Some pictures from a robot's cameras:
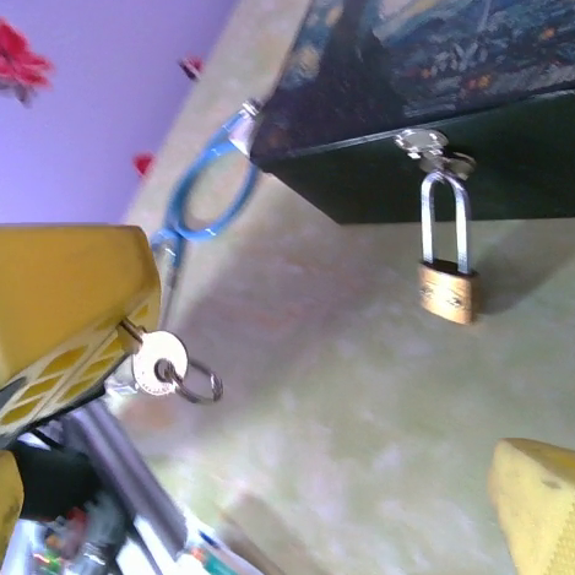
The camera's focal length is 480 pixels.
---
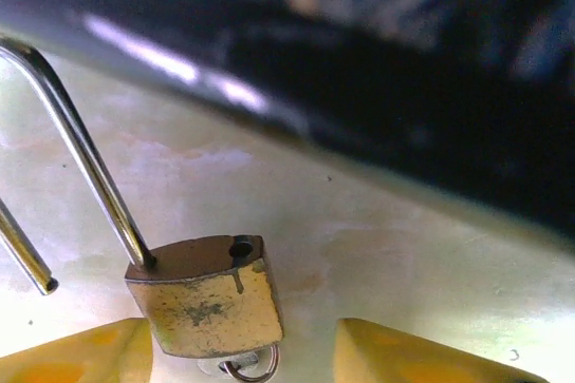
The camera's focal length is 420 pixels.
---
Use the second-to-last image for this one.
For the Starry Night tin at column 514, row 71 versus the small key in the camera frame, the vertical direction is up.
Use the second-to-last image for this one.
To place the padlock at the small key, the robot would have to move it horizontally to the left in the image.
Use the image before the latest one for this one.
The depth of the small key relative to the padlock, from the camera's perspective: closer.
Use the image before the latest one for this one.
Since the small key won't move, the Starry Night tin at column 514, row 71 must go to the left in the image to meet it.
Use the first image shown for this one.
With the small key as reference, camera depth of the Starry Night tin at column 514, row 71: farther.
